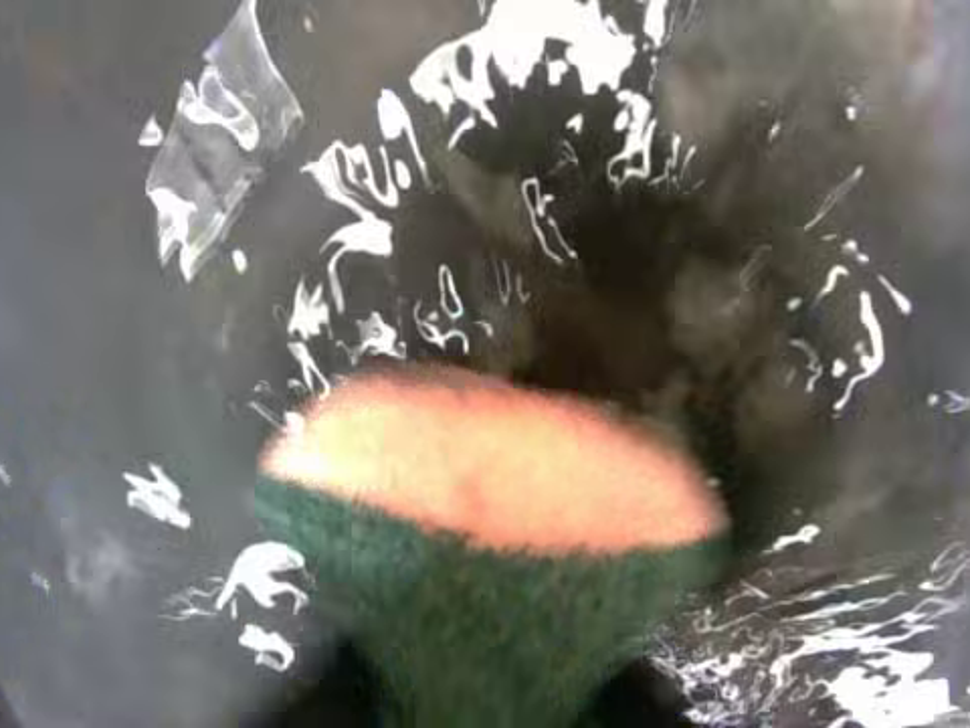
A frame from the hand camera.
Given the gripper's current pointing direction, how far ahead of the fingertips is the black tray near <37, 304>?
about 1.3 cm
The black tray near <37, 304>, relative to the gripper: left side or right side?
left
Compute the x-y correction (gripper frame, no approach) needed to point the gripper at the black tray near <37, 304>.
left: 6.1 cm, up: 4.1 cm
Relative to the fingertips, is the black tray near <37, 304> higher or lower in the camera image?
higher
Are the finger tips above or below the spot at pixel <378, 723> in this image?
above
